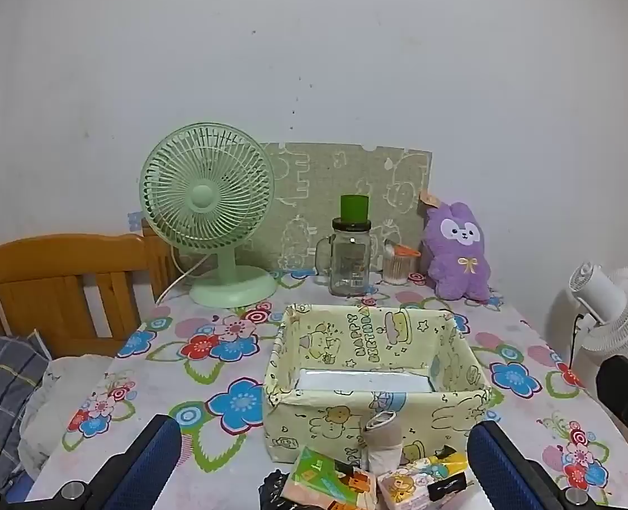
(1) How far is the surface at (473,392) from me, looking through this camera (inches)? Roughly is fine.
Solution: 10
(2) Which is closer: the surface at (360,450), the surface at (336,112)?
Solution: surface at (360,450)
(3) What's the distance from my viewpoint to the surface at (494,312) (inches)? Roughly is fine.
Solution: 23
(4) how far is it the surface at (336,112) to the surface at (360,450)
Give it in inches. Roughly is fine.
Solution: 25
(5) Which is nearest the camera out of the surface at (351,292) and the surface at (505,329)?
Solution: surface at (505,329)
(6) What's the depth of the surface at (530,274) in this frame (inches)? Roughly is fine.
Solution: 31
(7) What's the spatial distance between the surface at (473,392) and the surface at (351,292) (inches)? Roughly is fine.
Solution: 16
